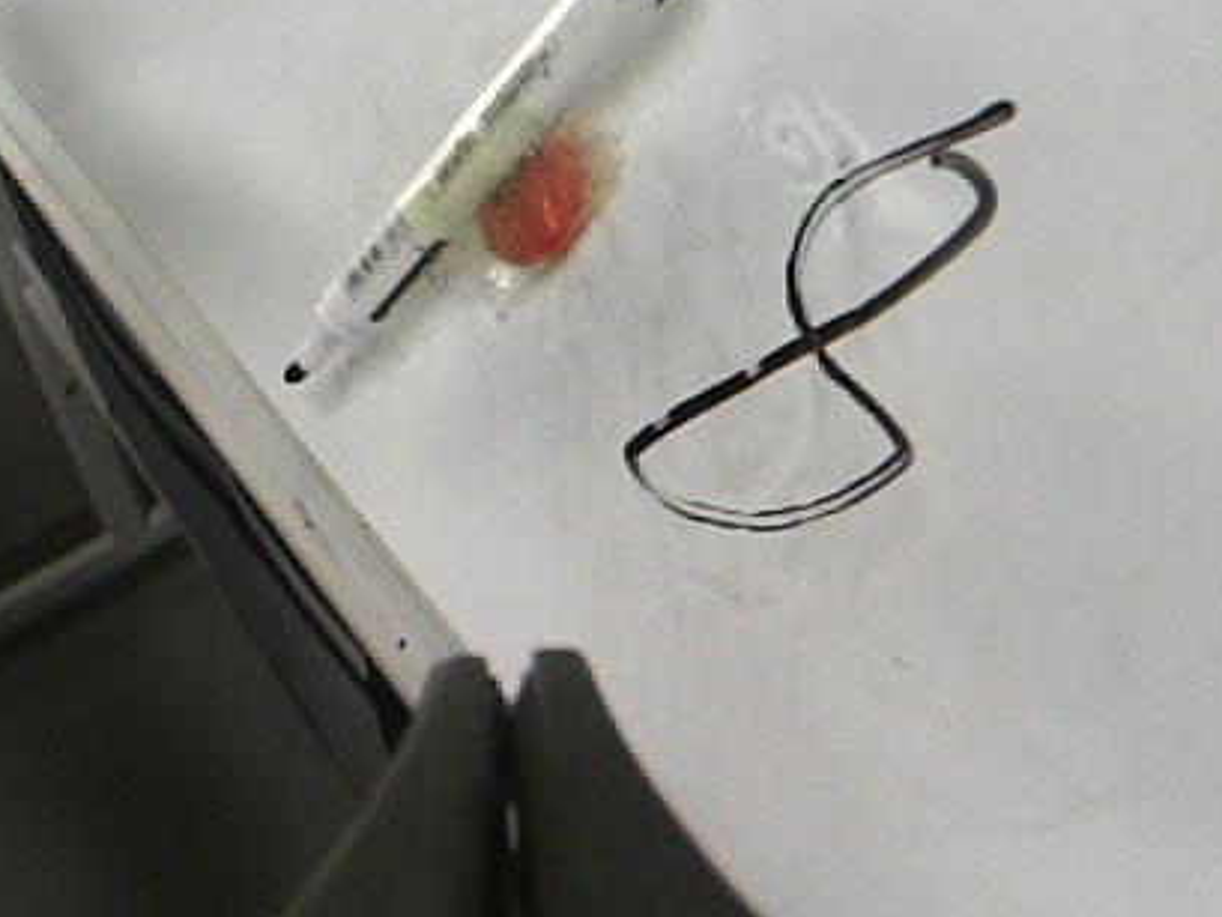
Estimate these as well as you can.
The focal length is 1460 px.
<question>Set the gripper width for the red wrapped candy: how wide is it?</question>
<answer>0.019 meters</answer>
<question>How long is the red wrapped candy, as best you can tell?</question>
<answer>0.031 meters</answer>
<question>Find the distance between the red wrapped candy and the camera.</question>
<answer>0.312 meters</answer>
